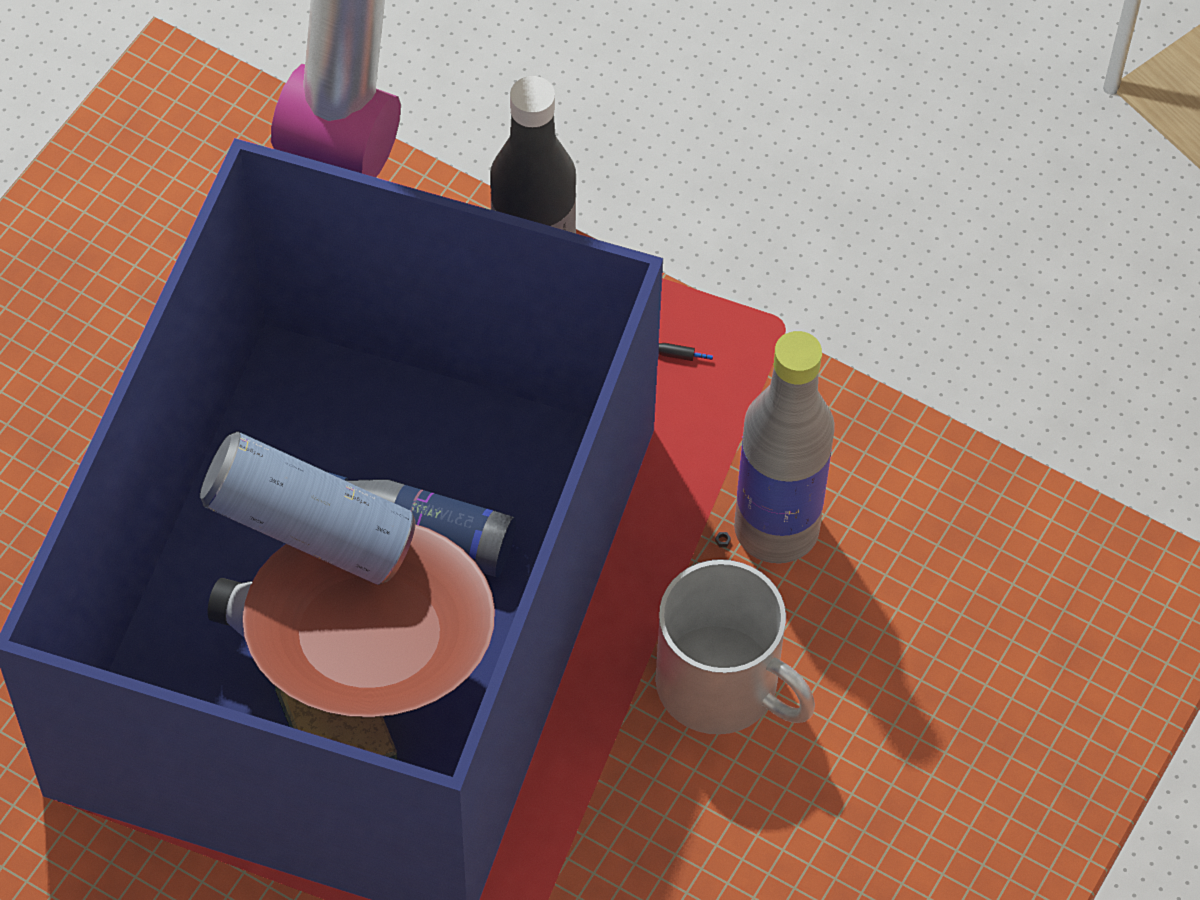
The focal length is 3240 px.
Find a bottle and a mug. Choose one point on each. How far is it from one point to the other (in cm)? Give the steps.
Bottle: pixel (785, 457), depth ≈ 212.8 cm
Mug: pixel (724, 650), depth ≈ 221.2 cm
Offset in the image plane ≈ 13.7 cm
Depth offset = 221.2 - 212.8 = 8.4 cm
Straight-line distance = √(offset in the image plane² + depth offset²) = √(13.7² + 8.4²) = 16.1 cm
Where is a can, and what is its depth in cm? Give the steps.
Location: (308, 508)
Edge pixels: (211, 465), (405, 553)
Apparent size = √((405 - 211)² + (553 - 465)²) = 213 px
Real size ≈ 13.8 cm
Distance from the camera = focal length × real size / apparent size = 3240 × 13.8 / 213 = 209.9 cm
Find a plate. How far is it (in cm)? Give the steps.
Location: (370, 628)
Edge pixels: (247, 642), (493, 606)
Apparent size = √((493 - 247)² + (642 - 606)²) = 249 px
Real size ≈ 16.1 cm
Distance from the camera = focal length × real size / apparent size = 3240 × 16.1 / 249 = 209.5 cm
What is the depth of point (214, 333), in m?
2.218
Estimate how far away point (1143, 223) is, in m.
3.431
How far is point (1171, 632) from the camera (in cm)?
222.8
